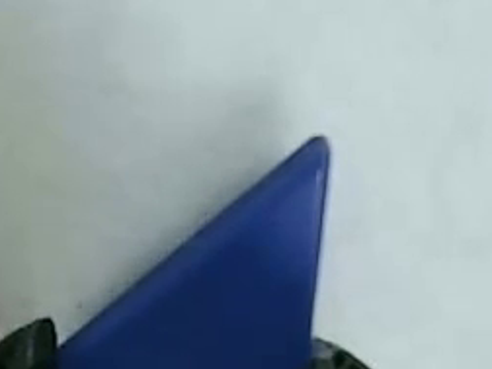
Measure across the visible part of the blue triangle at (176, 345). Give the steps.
Actual size ≈ 3.1 cm
Endpoints: (78, 333), (308, 361)
Size in pixels = √((308 - 78)² + (361 - 333)²) = 232 px
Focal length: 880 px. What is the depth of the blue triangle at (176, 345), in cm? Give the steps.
Distance = focal length × actual size / size in pixels = 880 × 3.1 / 232 = 11.8 cm
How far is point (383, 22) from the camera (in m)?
0.10
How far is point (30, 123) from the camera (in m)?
0.11
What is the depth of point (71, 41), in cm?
10.6
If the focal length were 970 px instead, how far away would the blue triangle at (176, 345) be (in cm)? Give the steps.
Distance = focal length × actual size / size in pixels = 970 × 3.1 / 232 = 13.0 cm
